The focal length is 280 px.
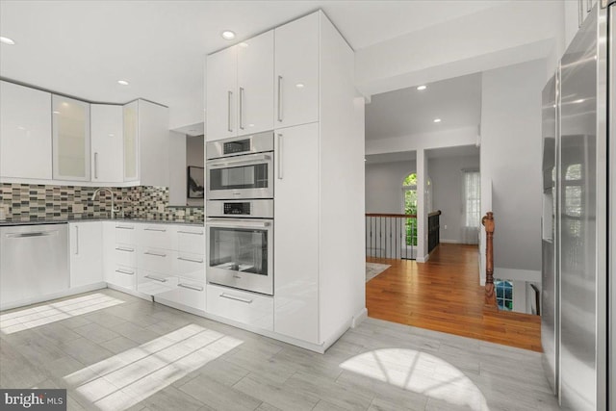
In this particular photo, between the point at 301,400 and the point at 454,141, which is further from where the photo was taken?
the point at 454,141

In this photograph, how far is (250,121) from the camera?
7.75 ft

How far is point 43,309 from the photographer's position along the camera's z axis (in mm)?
2961

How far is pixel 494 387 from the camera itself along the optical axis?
169 cm

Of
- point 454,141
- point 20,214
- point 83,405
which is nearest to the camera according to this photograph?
point 83,405

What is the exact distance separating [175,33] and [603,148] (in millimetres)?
2801

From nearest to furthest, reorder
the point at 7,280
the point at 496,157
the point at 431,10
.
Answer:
the point at 431,10 < the point at 7,280 < the point at 496,157

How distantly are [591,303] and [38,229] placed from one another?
4576 millimetres

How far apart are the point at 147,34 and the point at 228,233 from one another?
1798 millimetres

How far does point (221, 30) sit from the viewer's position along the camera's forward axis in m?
2.28

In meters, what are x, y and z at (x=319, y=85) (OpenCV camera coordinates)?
(0.08, -0.87, 2.03)

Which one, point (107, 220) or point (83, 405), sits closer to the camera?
point (83, 405)

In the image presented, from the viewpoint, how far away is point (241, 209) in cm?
243

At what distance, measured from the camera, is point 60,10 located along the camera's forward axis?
2018 millimetres

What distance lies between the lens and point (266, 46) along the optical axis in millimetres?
2275

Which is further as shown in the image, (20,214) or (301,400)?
(20,214)

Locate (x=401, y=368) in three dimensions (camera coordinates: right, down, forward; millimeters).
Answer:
(636, 1102, 1888)

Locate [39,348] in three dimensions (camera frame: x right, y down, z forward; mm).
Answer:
(-2054, 1099, 2135)

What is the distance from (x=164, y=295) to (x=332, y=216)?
214 centimetres

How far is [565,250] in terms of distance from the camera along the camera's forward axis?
1.31 m

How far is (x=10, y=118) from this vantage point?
3.07m

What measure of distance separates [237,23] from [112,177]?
2.95 meters

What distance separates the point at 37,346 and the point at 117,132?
273 cm
